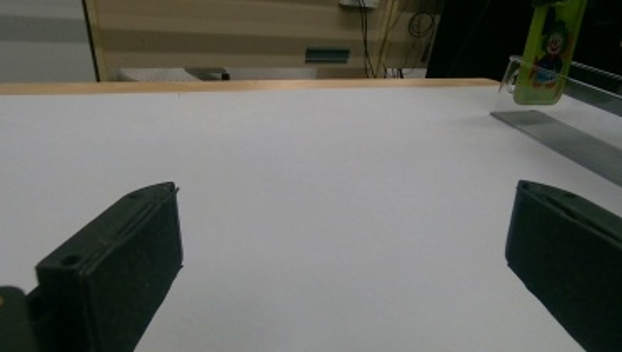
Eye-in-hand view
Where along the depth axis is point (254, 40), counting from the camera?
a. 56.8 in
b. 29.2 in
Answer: a
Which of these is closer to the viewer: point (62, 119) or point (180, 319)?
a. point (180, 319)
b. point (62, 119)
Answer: a
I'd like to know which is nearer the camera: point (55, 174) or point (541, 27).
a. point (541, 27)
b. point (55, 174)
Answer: b
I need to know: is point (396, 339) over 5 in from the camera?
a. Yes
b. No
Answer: a
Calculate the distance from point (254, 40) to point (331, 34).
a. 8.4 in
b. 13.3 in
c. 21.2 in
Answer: b
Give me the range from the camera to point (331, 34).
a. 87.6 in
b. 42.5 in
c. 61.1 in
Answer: c
